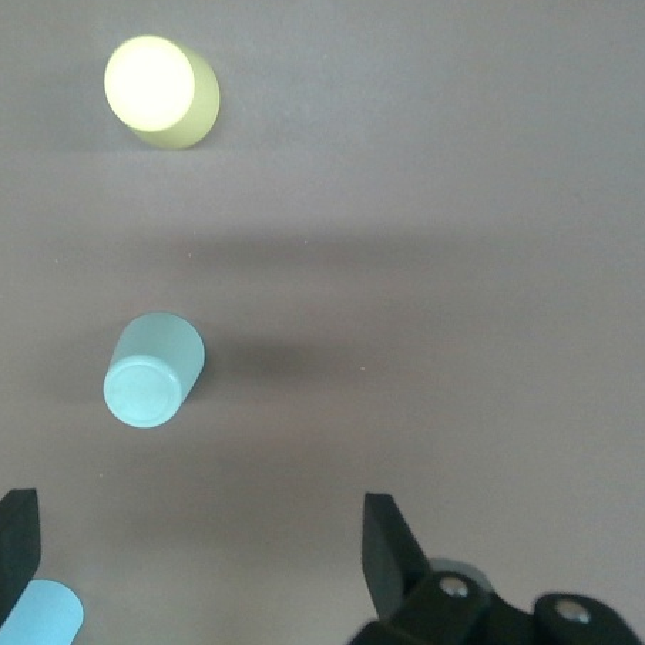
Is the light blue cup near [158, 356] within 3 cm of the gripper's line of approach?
no
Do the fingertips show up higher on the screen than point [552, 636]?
yes
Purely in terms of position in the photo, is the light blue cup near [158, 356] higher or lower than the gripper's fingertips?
higher
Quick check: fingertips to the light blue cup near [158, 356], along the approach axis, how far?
around 23.1 cm
